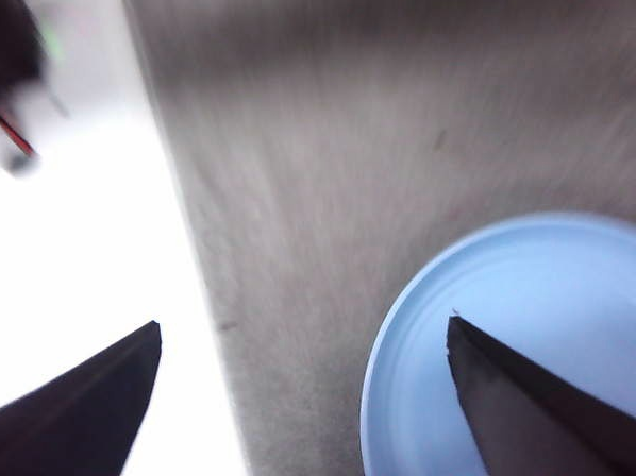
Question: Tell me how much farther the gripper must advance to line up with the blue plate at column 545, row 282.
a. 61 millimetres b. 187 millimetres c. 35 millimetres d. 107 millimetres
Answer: d

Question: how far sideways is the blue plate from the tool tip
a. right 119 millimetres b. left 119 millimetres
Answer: a

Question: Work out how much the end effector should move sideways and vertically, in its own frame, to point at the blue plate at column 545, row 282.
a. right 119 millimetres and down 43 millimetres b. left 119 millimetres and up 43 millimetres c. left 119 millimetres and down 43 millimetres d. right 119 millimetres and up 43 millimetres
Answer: a

